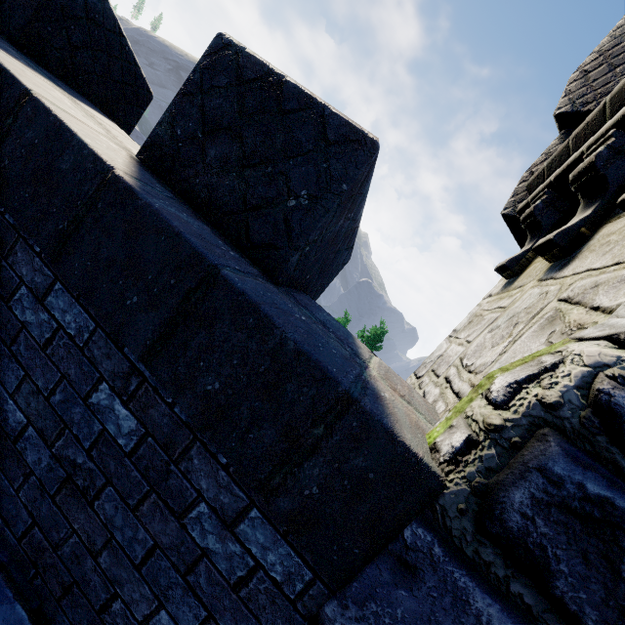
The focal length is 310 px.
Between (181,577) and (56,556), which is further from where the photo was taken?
(56,556)

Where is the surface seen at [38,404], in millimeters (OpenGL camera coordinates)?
(-1269, -427, -1447)

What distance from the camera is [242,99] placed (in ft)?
6.32

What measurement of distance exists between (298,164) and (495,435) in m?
1.64

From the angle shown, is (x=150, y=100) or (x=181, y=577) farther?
(x=150, y=100)

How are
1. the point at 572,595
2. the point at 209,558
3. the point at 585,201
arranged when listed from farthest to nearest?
1. the point at 585,201
2. the point at 209,558
3. the point at 572,595

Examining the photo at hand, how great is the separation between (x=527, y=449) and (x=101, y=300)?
168 cm

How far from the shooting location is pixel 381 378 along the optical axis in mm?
1692

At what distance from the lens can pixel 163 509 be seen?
1258 millimetres

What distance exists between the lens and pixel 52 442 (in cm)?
142

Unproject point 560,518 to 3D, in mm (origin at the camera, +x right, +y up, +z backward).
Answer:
(697, -579, -880)

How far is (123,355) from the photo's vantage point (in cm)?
133

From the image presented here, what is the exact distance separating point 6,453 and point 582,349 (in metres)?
2.41

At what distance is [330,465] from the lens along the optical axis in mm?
1086

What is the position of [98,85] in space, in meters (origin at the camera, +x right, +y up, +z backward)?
(-2.14, 2.26, -3.12)

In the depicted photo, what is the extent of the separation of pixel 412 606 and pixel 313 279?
76.3 inches

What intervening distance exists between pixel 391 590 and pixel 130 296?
1.44 m

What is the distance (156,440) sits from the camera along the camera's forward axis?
4.18 feet

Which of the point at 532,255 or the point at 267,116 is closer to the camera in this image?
the point at 267,116

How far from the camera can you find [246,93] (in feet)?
6.30

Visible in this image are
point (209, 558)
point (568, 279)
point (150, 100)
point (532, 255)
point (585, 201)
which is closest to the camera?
point (209, 558)

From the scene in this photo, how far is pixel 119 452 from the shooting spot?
1321mm

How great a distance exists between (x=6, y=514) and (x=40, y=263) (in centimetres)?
120
